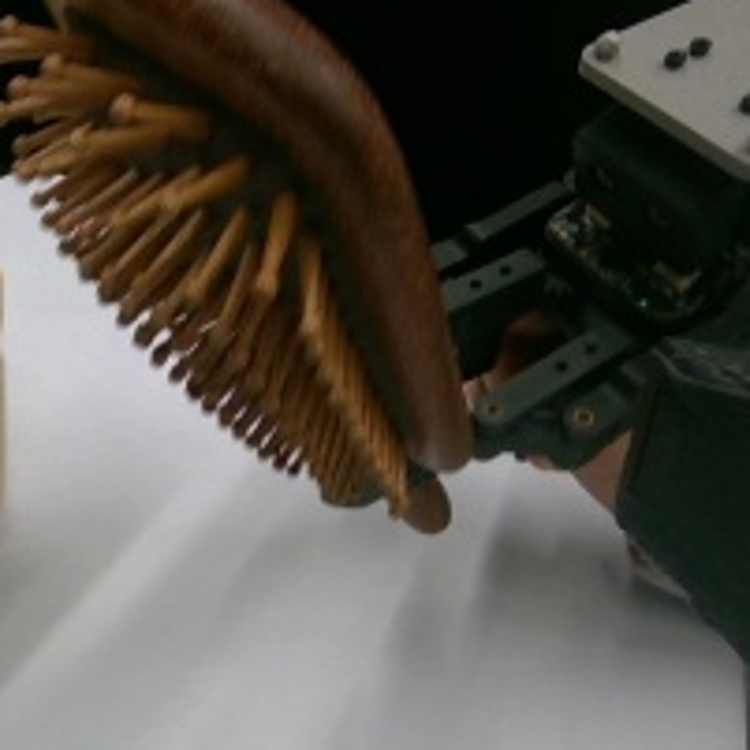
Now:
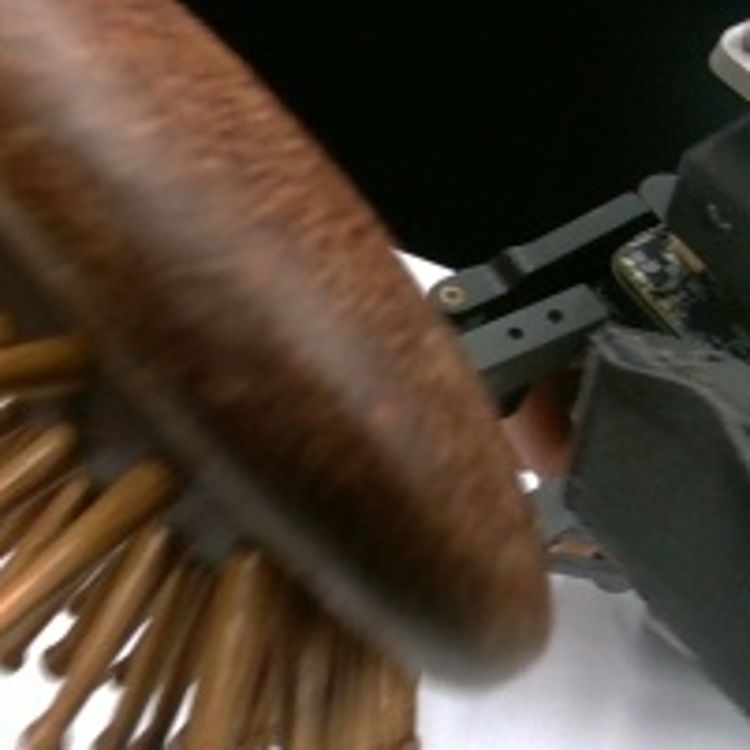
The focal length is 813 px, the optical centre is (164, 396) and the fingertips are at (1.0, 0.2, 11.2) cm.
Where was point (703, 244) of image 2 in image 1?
[604, 205]
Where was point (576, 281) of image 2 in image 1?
[520, 245]
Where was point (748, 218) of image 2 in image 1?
[623, 174]
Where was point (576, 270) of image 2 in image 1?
[519, 237]
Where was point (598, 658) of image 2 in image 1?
[585, 596]
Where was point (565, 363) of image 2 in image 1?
[521, 315]
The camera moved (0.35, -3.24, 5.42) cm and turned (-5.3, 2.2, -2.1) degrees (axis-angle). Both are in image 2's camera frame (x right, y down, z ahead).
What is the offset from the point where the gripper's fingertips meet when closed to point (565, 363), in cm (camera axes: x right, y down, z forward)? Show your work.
Same point in image 1: (521, 315)
Lens distortion: small
Without the rotation = (521, 315) rotated by (5.3, -2.2, 2.1) degrees = (493, 253)
Shift in y = 253 - 363 = -110 px
Pixels from centre = 253 - 396 = -143 px
Depth = (focal length × move down - pixels from centre × move ahead) / shift = (813 × (-3.24) - (-143) × 5.42) / (-110) = (-2634.12 - (-775.06)) / (-110) = -1859.06 / (-110) = 16.9 cm
Right of the camera = (x - centre x) × depth / focal length = (565 - 164) × 16.9 / 813 = 8.3 cm
Down from the camera = (y - centre y) × depth / focal length = (363 - 396) × 16.9 / 813 = -0.7 cm
Offset = (right, down, depth) - fingertips = (8.3, -0.7, 16.9) - (1.0, 0.2, 11.2) = (7.3, -0.9, 5.7) cm
Between the fingers? no
